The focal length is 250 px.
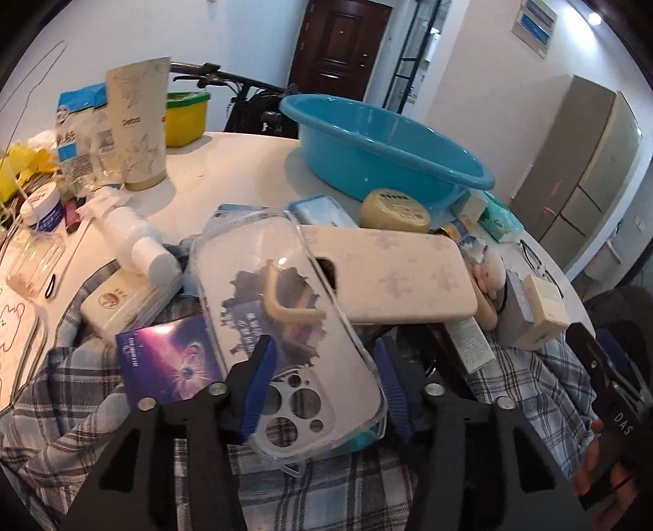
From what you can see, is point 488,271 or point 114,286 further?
point 488,271

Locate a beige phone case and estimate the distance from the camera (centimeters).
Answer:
[392, 278], 15.7 centimeters

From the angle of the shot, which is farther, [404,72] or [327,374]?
[404,72]

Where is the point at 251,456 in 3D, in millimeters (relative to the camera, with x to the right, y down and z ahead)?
(-41, 100, 108)

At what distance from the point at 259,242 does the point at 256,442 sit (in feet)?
0.41

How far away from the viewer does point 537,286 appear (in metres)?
0.19

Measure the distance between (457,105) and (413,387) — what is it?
5.371 ft

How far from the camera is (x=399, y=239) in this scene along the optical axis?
6.90 inches

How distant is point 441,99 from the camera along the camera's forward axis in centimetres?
107.5

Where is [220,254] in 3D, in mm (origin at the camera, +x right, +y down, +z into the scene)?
(-69, -14, 155)

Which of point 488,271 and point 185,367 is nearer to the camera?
point 185,367

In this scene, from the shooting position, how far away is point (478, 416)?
6.1 centimetres

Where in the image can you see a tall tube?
(139, 123)

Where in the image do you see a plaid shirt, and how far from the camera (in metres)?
(527,380), 0.173 metres

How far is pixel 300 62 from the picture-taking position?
2.70 m

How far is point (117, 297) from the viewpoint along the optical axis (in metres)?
0.12

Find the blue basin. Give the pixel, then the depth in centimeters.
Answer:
[392,151], 21.0 centimeters

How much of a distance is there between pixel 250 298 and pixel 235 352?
0.03m

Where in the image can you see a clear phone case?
[282, 311]

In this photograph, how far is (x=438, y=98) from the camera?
42.45 inches

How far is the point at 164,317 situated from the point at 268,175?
236 mm

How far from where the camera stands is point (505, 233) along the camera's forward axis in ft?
1.13
